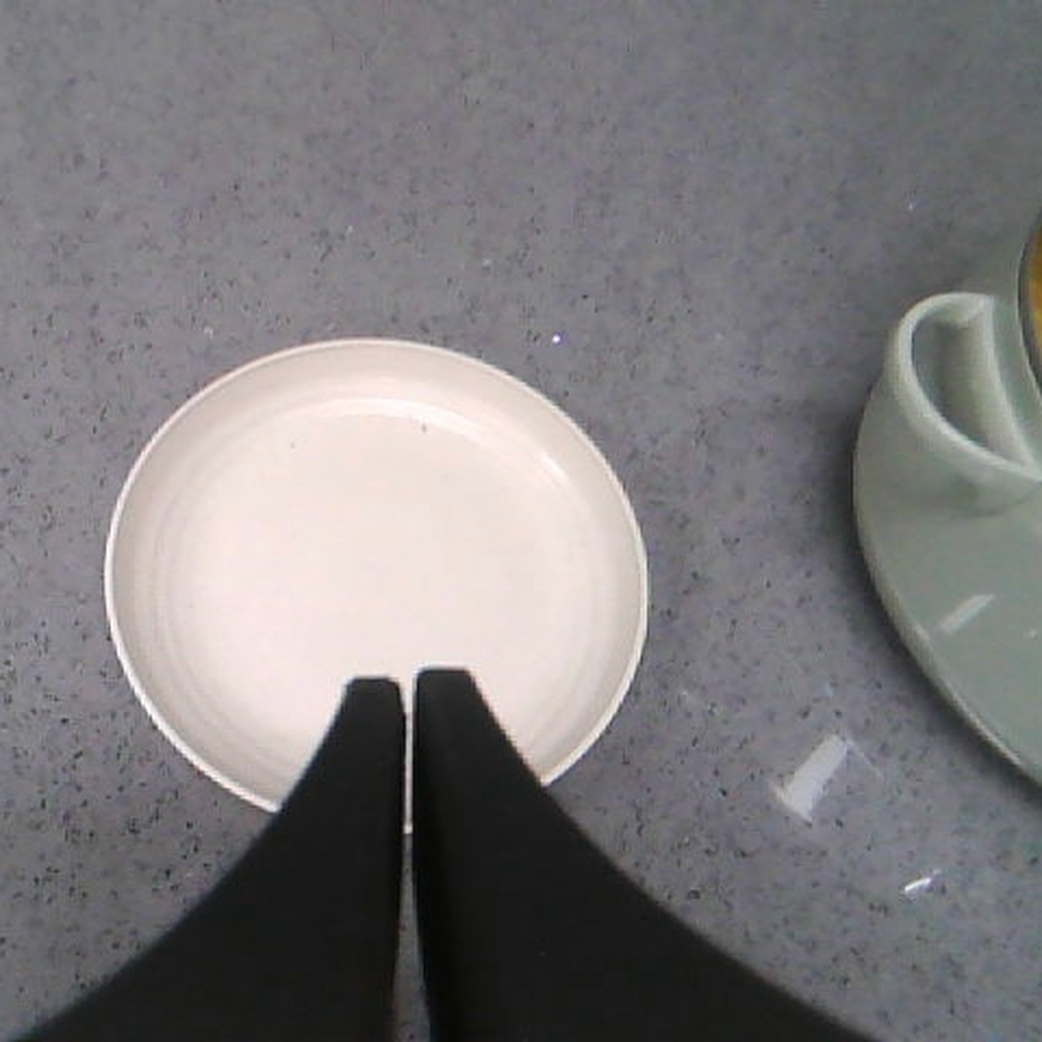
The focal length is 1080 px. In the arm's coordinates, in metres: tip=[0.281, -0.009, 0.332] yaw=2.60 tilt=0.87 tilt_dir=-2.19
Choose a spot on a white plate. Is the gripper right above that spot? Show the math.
White plate: at (365, 509)
Spot straight below the gripper: (316, 947)
Error right in the picture ≈ 0.014 m
Error up in the picture ≈ 0.155 m
Picture right, in the arm's axes = (cos(yaw), sin(yaw)) = (cos(2.60), sin(2.60)) = (-0.857, 0.516)
Picture up, in the arm's axes = (-sin(yaw), cos(yaw)) = (-0.516, -0.857)
Move = error right × picture right + error up × picture up = 0.014 × (-0.857, 0.516) + 0.155 × (-0.516, -0.857) = (-0.092, -0.126) m
New position = tip + move = (0.281, -0.009) + (-0.092, -0.126) = (0.189, -0.135) m
Distance to move = √((-0.092)² + (-0.126)²) = 0.156 m
Lined up (within 0.02 m)? 0.156 ≥ 0.02, so no
